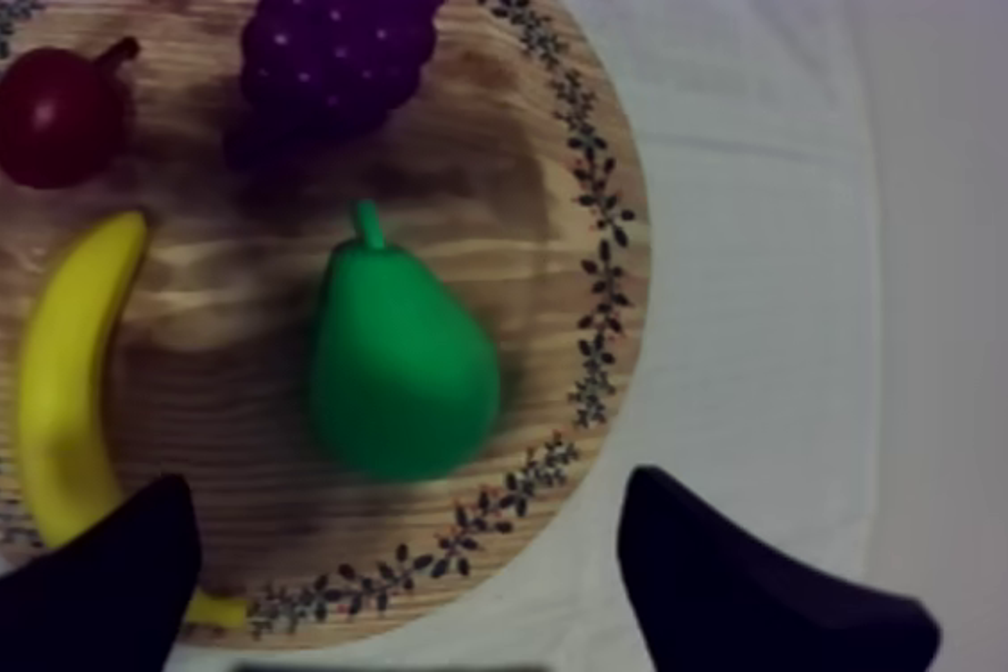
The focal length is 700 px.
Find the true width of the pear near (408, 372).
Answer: 5.6 centimetres
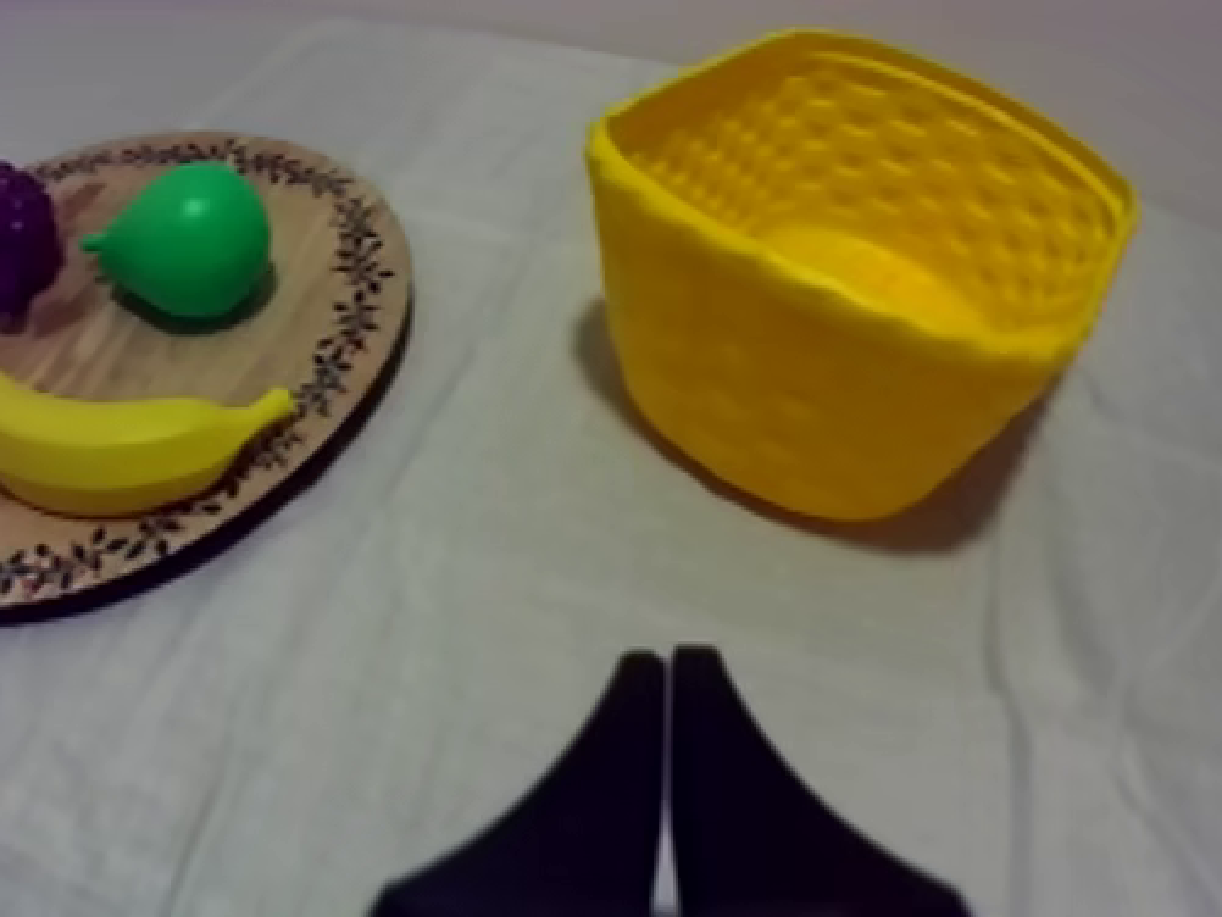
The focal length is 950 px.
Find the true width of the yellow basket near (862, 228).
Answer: 16.0 centimetres
